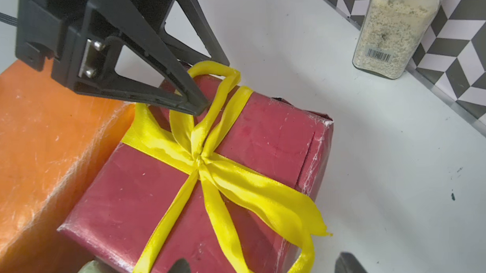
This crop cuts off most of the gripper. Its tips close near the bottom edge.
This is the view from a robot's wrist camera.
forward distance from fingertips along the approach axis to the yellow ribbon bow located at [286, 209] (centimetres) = 4.9
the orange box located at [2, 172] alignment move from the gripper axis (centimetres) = left 16.8 / down 2.8
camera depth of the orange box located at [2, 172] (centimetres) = 18.6
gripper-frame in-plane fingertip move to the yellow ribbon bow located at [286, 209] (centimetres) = right 2.6 / down 2.2
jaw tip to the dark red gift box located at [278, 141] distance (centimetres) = 9.0
